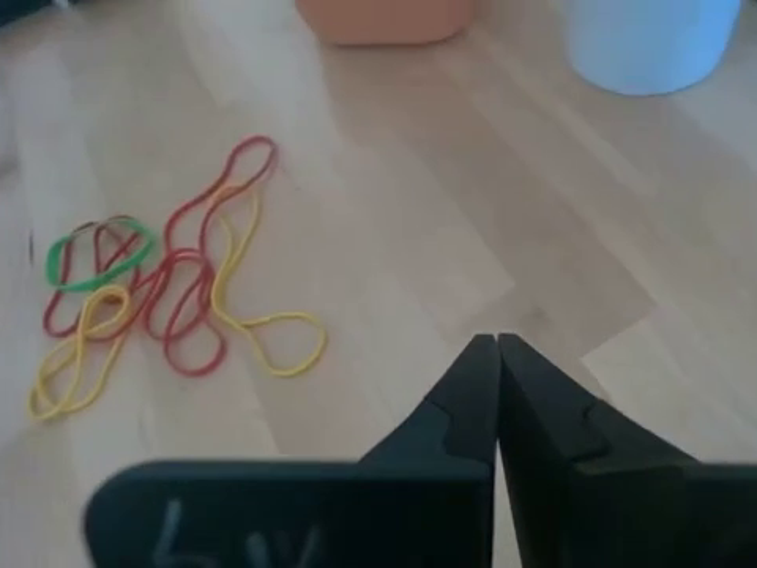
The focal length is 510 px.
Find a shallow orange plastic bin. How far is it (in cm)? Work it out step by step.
Pixel: (349, 22)
Edge pixels: (308, 22), (469, 22)
Size in the image = 469 − 308 = 161 px
Physical size ≈ 11.1 cm
Distance from the camera = focal length × physical size ÷ size in the image = 510 × 11.1 ÷ 161 = 35.2 cm
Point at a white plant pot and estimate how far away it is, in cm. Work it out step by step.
Pixel: (647, 44)
Edge pixels: (568, 48), (724, 48)
Size in the image = 724 − 568 = 156 px
Physical size ≈ 8.8 cm
Distance from the camera = focal length × physical size ÷ size in the image = 510 × 8.8 ÷ 156 = 28.8 cm
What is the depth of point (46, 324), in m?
0.29
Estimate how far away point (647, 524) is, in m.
0.04
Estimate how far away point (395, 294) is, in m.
0.27
